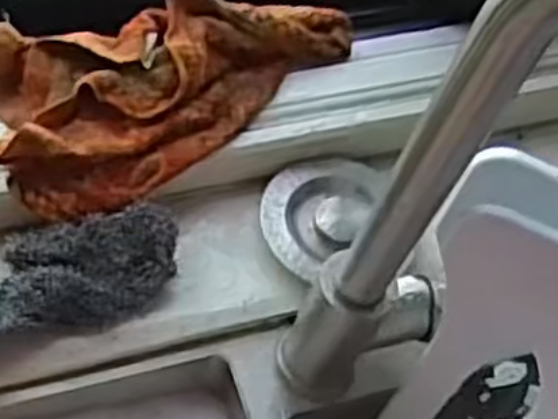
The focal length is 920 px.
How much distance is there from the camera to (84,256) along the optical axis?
1.843 feet

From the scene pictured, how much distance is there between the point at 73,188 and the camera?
574 millimetres

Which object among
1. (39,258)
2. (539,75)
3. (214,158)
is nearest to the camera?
(39,258)

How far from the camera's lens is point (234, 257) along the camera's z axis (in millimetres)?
620

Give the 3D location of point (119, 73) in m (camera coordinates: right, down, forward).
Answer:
(-0.103, -0.088, 0.597)

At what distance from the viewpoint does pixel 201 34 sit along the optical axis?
61.8cm

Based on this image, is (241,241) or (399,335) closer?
(399,335)

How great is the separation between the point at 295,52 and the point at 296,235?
5.23 inches

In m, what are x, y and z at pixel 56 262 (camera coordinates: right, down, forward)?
(-0.135, 0.032, 0.551)

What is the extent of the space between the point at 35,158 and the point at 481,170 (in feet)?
0.891

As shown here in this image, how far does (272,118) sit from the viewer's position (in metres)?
0.644

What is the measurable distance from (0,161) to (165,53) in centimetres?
13.3

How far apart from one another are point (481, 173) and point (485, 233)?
1.23 inches

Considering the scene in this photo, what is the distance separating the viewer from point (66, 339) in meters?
0.556

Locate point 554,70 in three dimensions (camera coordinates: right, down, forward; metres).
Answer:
(0.200, -0.100, 0.714)

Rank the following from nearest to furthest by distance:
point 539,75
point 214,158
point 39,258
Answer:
point 39,258 < point 214,158 < point 539,75

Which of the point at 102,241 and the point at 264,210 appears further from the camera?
the point at 264,210

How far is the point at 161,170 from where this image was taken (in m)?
0.601

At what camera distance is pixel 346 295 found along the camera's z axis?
51.2 centimetres

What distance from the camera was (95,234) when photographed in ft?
1.855

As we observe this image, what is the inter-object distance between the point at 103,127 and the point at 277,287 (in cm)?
15.6

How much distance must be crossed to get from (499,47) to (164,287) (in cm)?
29.9
